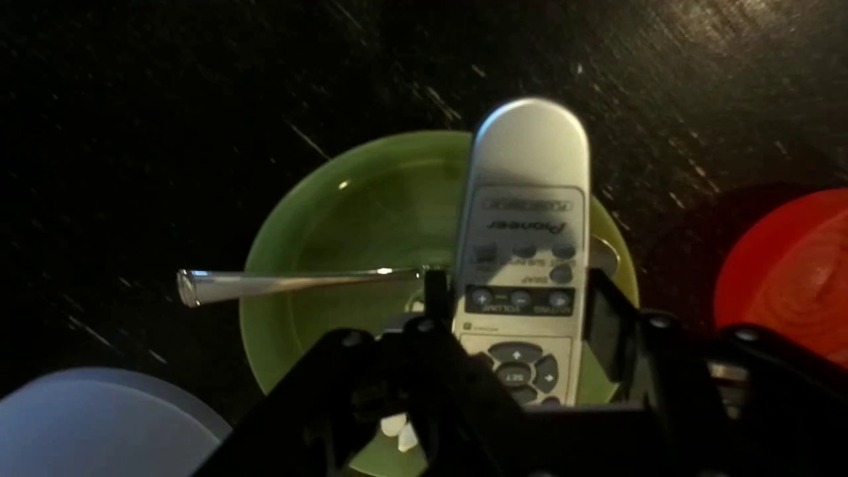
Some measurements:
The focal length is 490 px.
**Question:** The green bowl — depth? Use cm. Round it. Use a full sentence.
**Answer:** The estimated depth of the green bowl from the camera is 23 centimetres.

